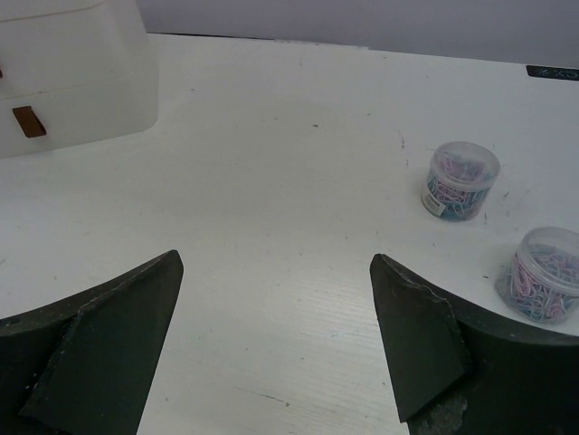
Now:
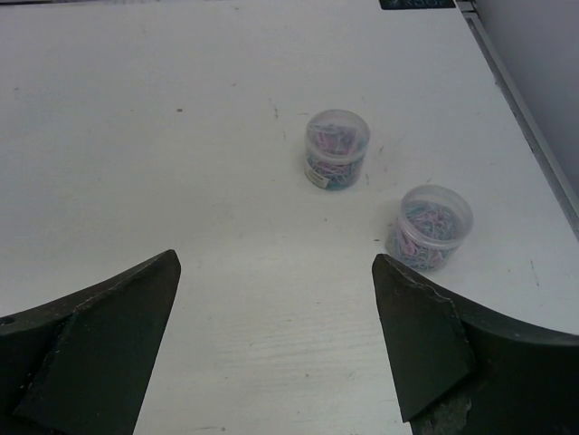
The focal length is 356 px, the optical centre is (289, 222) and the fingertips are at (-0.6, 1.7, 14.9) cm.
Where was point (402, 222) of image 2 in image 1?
[522, 255]
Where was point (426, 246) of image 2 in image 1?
[547, 285]
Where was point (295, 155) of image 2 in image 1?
[414, 182]
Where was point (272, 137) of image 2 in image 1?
[395, 162]
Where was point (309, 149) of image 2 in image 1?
[433, 171]
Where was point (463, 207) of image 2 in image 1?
out of view
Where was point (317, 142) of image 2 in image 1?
[444, 166]
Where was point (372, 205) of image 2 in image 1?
[487, 243]
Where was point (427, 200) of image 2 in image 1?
[554, 246]
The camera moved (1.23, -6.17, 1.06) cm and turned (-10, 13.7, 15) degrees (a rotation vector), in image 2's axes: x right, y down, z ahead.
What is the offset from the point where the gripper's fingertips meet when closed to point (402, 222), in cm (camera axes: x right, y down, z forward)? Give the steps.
In image 1: (522, 255)
Lens distortion: small
Without the rotation = (522, 255) rotated by (10, -13.7, -15) degrees = (411, 148)
Parallax in y = 148 - 222 = -74 px
Pixels from centre = 148 - 222 = -74 px
Depth = (focal length * move down - pixels from centre * move ahead) / parallax = (356 * (-6.17) - (-74) * 1.06) / (-74) = (-2196.52 - (-78.44)) / (-74) = -2118.08 / (-74) = 28.6 cm
Right of the camera = (x - centre x) * depth / focal length = (402 - 289) * 28.6 / 356 = 9.1 cm
Down from the camera = (y - centre y) * depth / focal length = (222 - 222) * 28.6 / 356 = 0.0 cm
Offset = (right, down, depth) - fingertips = (9.1, 0.0, 28.6) - (-0.6, 1.7, 14.9) = (9.7, -1.7, 13.7) cm
Between the fingers? no
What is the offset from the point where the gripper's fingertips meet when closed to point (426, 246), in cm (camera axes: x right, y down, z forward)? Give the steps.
In image 1: (547, 285)
Lens distortion: small
Without the rotation = (547, 285) rotated by (10, -13.7, -15) degrees = (434, 169)
Parallax in y = 169 - 246 = -77 px
Pixels from centre = 169 - 222 = -53 px
Depth = (focal length * move down - pixels from centre * move ahead) / parallax = (356 * (-6.17) - (-53) * 1.06) / (-77) = (-2196.52 - (-56.18)) / (-77) = -2140.34 / (-77) = 27.8 cm
Right of the camera = (x - centre x) * depth / focal length = (426 - 289) * 27.8 / 356 = 10.7 cm
Down from the camera = (y - centre y) * depth / focal length = (246 - 222) * 27.8 / 356 = 1.9 cm
Offset = (right, down, depth) - fingertips = (10.7, 1.9, 27.8) - (-0.6, 1.7, 14.9) = (11.3, 0.2, 12.9) cm
Between the fingers? no
